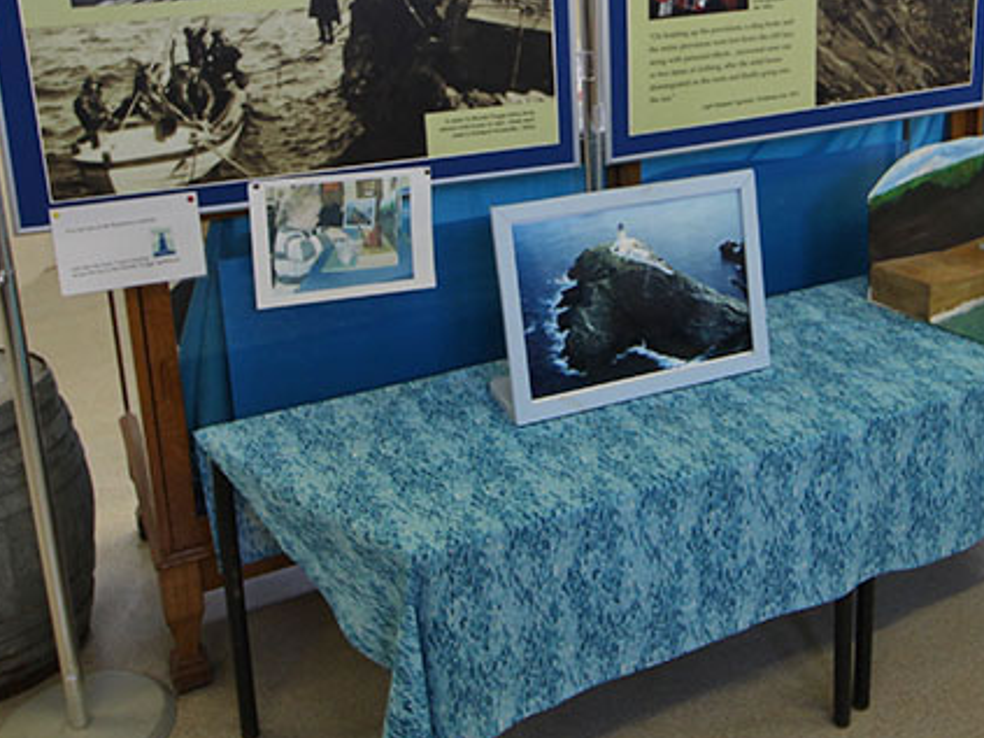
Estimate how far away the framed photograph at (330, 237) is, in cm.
215.2
